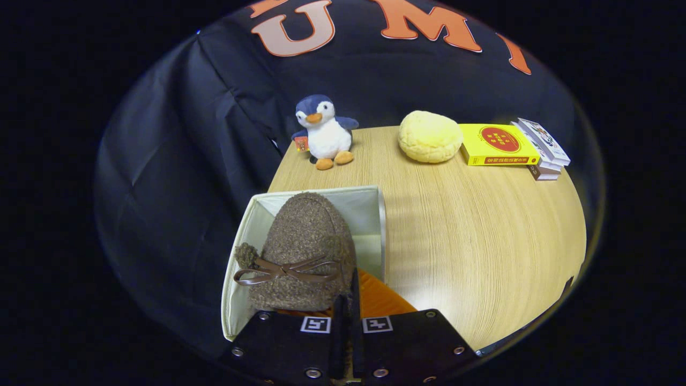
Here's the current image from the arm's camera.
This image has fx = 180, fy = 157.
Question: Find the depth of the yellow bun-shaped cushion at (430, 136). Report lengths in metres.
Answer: 0.340 metres.

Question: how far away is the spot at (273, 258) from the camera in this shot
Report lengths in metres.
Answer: 0.119 metres.

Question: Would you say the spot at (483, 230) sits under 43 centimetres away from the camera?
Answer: Yes.

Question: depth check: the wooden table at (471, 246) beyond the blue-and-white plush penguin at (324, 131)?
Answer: No.

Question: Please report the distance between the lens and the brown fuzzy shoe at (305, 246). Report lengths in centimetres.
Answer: 12.5 centimetres.

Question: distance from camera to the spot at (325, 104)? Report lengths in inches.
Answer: 14.0 inches.

